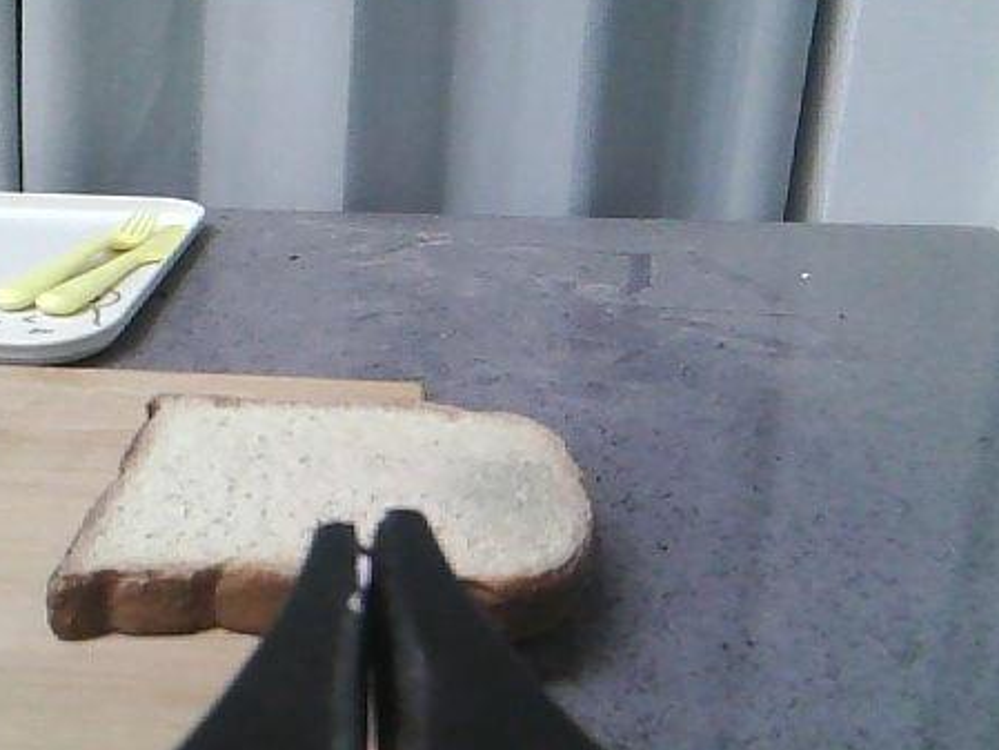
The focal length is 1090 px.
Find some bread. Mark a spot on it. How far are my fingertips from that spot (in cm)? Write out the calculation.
Where the fingertips would meet: at (388, 600), depth ~ 11.7 cm
Bread: at (196, 537), depth ~ 28.9 cm
Forward = object depth - fingertip depth = 28.9 - 11.7 = 17.2 cm
Right of the fingertips ~ -4.6 cm
Down from the fingertips ~ 3.1 cm
Total distance = sqrt(forward**2 + right**2 + down**2) = sqrt(17.2**2 + (-4.6)**2 + 3.1**2) = 18.1 cm
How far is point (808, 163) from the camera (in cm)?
73.9
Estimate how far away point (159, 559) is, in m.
0.278
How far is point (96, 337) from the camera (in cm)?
48.3
